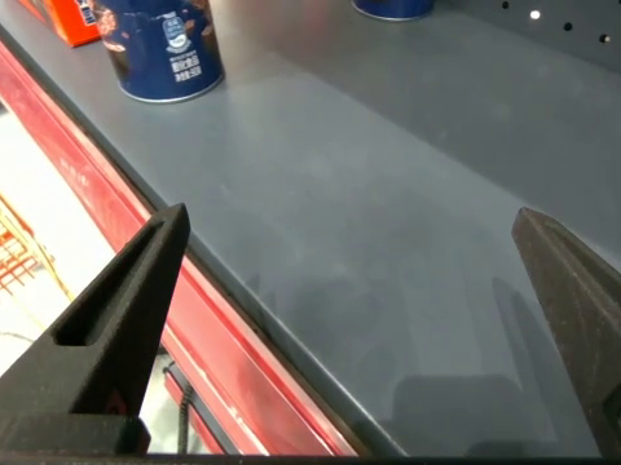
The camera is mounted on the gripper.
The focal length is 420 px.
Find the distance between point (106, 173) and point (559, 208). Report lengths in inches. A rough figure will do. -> 8
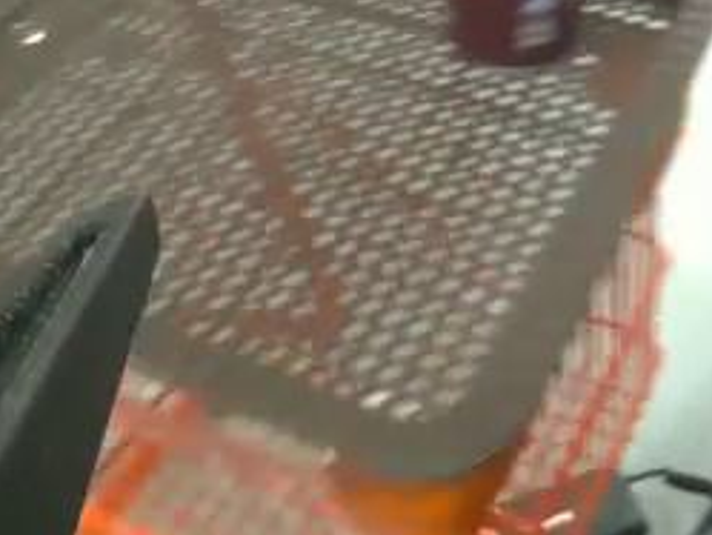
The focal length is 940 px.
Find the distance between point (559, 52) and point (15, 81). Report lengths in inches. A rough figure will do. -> 11
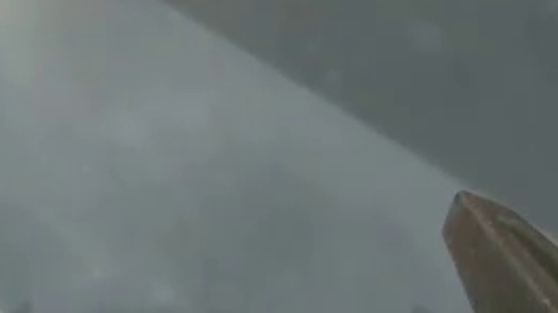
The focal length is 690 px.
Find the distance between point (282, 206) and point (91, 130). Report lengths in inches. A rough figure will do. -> 2
